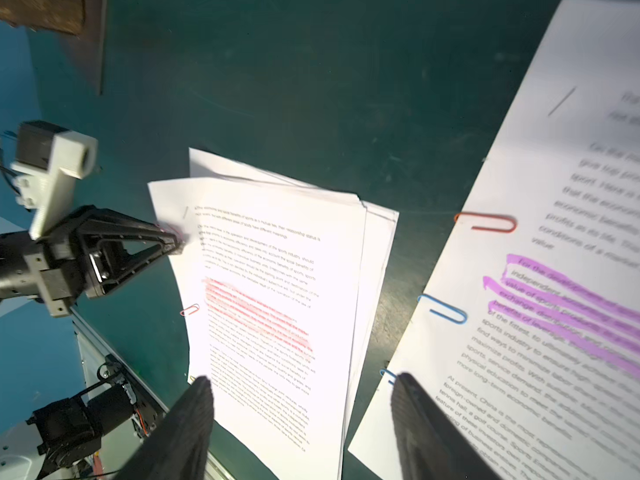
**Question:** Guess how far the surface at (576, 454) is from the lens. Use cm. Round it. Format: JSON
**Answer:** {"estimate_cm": 17}

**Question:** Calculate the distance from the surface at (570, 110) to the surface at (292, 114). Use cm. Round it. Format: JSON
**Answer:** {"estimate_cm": 16}

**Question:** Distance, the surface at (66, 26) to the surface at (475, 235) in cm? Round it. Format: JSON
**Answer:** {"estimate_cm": 52}

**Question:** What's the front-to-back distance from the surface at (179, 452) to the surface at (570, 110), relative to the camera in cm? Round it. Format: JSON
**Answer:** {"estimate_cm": 7}

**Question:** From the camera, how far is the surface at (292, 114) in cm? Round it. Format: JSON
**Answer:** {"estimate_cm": 21}

